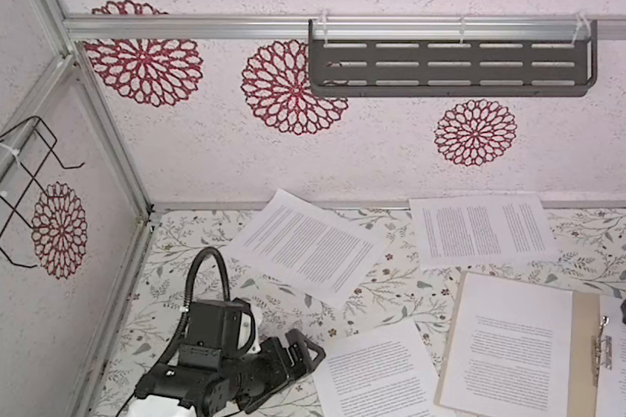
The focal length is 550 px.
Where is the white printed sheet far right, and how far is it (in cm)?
(449, 230), 119.1 cm
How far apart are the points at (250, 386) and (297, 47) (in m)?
0.61
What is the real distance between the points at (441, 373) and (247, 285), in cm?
42.2
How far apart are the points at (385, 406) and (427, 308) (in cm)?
21.7
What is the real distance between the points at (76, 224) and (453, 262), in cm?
72.5
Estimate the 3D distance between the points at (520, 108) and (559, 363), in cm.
50.4
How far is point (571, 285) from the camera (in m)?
1.10
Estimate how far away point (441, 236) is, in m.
1.19
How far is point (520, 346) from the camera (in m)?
1.01
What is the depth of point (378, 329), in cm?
103.7
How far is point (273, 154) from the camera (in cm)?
117.7
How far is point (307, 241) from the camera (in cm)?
117.0
